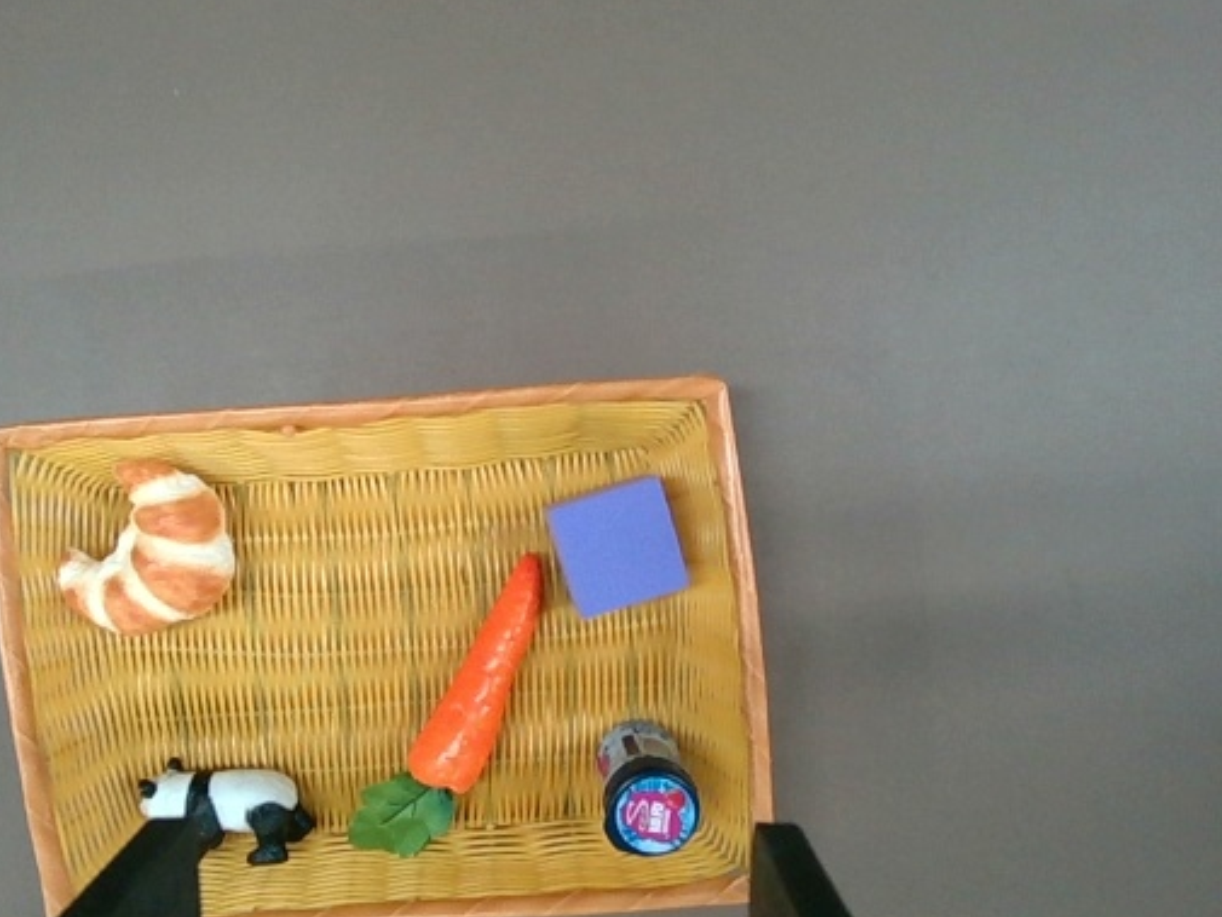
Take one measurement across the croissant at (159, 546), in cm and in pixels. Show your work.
Physical size: about 9.6 cm
Endpoints: (112, 630), (198, 479)
Apparent size = sqrt((198 - 112)^2 + (630 - 479)^2) = 174 px
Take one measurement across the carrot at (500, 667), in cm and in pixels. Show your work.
Physical size: about 12.1 cm
Endpoints: (431, 785), (541, 597)
Apparent size = sqrt((541 - 431)^2 + (785 - 597)^2) = 218 px
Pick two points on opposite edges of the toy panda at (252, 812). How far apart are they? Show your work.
Physical size: about 8.8 cm
Endpoints: (161, 775), (304, 834)
Apparent size = sqrt((304 - 161)^2 + (834 - 775)^2) = 155 px
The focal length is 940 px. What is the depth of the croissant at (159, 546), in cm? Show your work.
Distance = focal length * physical size / apparent size = 940 * 9.6 / 174 = 51.9 cm
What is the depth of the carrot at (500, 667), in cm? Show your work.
Distance = focal length * physical size / apparent size = 940 * 12.1 / 218 = 52.2 cm
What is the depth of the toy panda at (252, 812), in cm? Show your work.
Distance = focal length * physical size / apparent size = 940 * 8.8 / 155 = 53.4 cm
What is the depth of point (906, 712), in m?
0.56
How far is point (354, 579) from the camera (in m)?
0.55
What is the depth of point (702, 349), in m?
0.55
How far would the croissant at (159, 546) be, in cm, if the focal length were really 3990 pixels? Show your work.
Distance = focal length * physical size / apparent size = 3990 * 9.6 / 174 = 220.1 cm
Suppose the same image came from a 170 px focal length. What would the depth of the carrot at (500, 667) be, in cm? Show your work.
Distance = focal length * physical size / apparent size = 170 * 12.1 / 218 = 9.4 cm
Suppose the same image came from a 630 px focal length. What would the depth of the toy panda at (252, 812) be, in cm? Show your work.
Distance = focal length * physical size / apparent size = 630 * 8.8 / 155 = 35.8 cm
